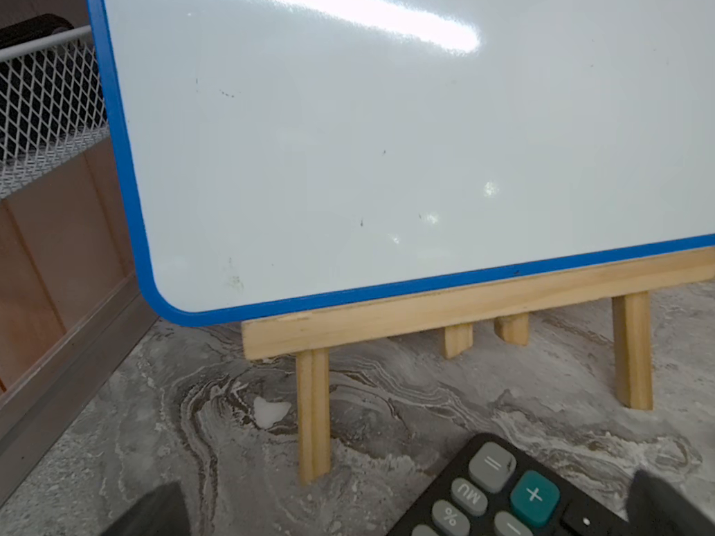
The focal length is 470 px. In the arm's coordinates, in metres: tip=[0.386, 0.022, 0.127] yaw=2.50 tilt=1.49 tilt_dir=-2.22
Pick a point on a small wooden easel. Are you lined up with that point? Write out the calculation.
Small wooden easel: pixel (471, 301)
Where the gripper would land if lowered vertically: below the picture
Error right in the picture ≈ 0.029 m
Error up in the picture ≈ 0.103 m
Picture right, in the arm's axes = (cos(yaw), sin(yaw)) = (cos(2.50), sin(2.50)) = (-0.801, 0.598)
Picture up, in the arm's axes = (-sin(yaw), cos(yaw)) = (-0.598, -0.801)
Move = error right × picture right + error up × picture up = 0.029 × (-0.801, 0.598) + 0.103 × (-0.598, -0.801) = (-0.085, -0.065) m
Goal = tip + move = (0.386, 0.022) + (-0.085, -0.065) = (0.301, -0.043) m
Distance to move = √((-0.085)² + (-0.065)²) = 0.107 m
Lined up (within 0.02 m)? 0.107 ≥ 0.02, so no
